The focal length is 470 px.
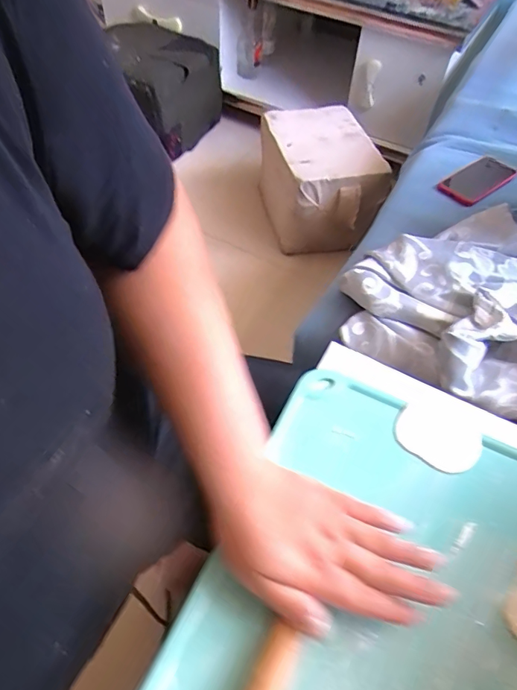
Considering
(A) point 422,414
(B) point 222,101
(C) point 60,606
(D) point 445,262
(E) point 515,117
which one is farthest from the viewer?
(B) point 222,101

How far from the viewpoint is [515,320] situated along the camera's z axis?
1.840 ft

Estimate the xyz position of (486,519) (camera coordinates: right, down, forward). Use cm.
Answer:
(17.7, 13.6, 36.4)

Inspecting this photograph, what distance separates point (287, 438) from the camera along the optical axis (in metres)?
0.40

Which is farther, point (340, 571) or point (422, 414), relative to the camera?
point (422, 414)

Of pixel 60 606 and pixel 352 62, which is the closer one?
pixel 60 606

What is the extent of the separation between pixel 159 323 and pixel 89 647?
9.02 inches

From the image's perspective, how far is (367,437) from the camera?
1.303 feet

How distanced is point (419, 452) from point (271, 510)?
0.15 metres

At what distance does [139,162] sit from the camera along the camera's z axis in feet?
0.93

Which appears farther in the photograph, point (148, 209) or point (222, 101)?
point (222, 101)

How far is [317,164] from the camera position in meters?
1.18

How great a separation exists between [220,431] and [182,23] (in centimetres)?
177.2

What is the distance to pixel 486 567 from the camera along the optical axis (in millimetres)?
342

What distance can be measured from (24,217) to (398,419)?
32.6 centimetres

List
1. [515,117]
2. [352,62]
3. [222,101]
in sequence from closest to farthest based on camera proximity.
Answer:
[515,117] → [352,62] → [222,101]

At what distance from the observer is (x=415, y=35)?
4.101ft

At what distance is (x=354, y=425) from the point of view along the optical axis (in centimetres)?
40.3

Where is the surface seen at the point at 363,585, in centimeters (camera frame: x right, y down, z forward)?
(6.8, 15.4, 30.1)

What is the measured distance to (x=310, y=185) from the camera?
1.15 meters

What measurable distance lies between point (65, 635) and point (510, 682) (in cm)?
28.1

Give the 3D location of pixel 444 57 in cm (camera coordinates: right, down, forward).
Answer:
(48.8, -75.4, 123.1)

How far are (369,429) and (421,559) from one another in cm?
11.5
